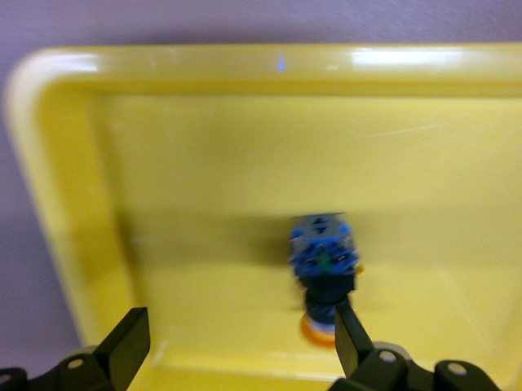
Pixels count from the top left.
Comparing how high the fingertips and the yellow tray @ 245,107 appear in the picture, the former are lower.
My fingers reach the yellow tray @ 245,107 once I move 1 millimeter to the right, 106 millimeters up and 16 millimeters forward.
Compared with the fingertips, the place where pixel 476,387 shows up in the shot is lower.
